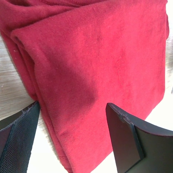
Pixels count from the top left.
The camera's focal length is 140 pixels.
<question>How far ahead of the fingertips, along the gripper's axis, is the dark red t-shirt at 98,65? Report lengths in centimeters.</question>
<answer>about 3.4 cm</answer>
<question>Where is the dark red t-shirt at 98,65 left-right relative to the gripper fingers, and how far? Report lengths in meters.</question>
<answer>right 0.027 m</answer>
